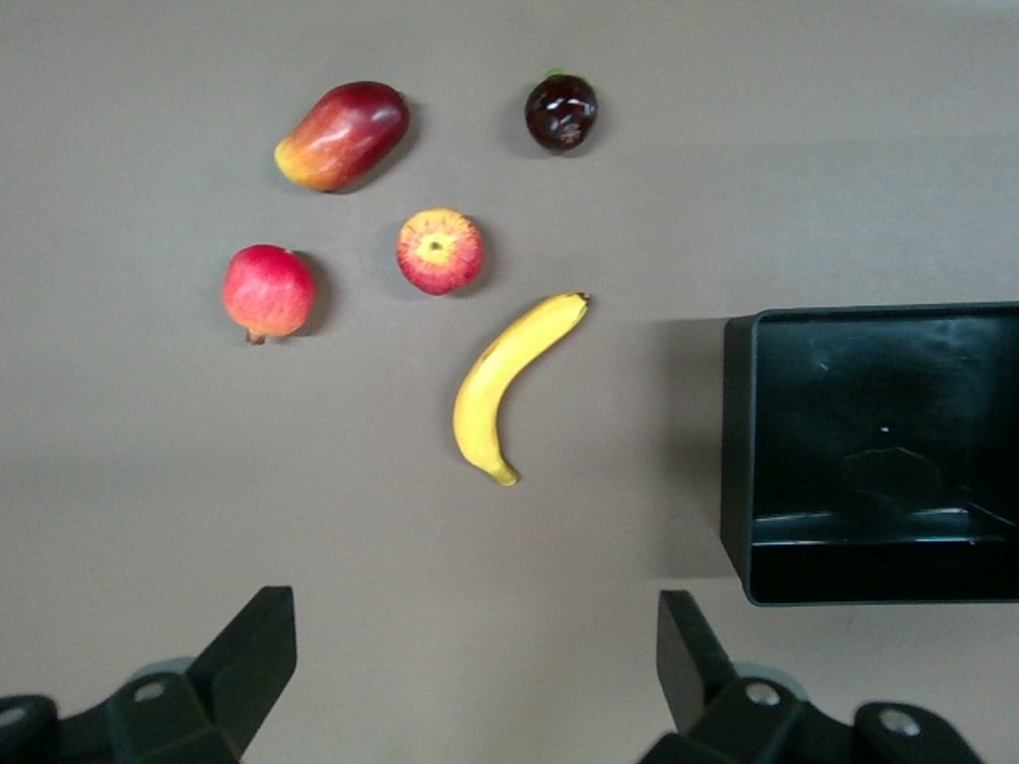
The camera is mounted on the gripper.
The physical width of the apple comes out to 71 mm.
Measured in 3D, the distance from the box @ (736, 462) to the banana @ (488, 379) is 226 mm.
